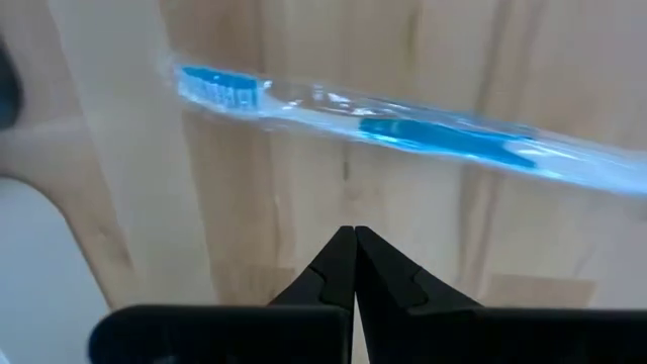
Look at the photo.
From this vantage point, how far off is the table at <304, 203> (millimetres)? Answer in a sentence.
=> Measured from the camera, the table at <304, 203> is 139 mm away.
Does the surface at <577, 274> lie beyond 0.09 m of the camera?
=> yes
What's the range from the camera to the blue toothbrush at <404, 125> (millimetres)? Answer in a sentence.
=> The camera is separated from the blue toothbrush at <404, 125> by 118 mm.
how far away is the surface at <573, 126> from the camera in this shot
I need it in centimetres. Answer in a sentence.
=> In this image, the depth of the surface at <573, 126> is roughly 11.2 cm.
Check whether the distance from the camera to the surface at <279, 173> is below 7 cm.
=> no
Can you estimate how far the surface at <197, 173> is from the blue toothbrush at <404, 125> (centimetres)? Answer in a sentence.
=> distance from the blue toothbrush at <404, 125> to the surface at <197, 173> is roughly 8.7 cm
